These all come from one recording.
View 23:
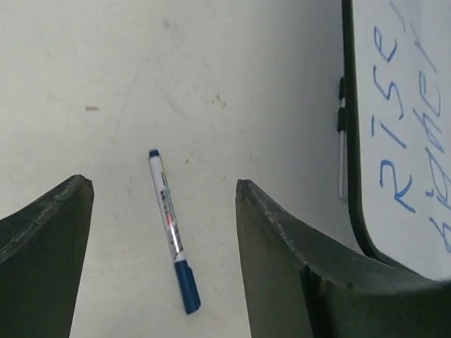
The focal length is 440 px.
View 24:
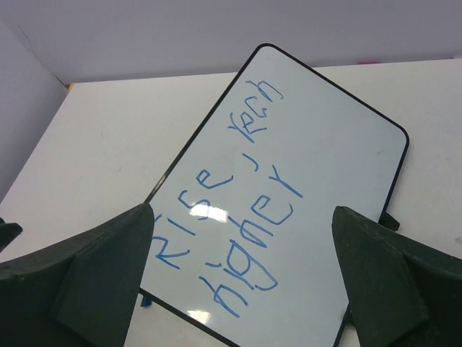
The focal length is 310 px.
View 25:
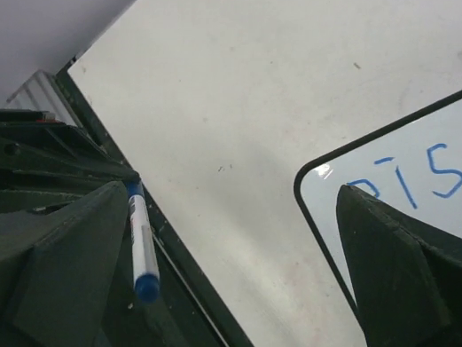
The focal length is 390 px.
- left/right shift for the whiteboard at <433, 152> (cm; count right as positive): +16
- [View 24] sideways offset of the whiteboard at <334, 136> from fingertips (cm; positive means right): +14
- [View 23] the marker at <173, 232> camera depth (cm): 38
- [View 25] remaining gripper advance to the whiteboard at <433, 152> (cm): 11
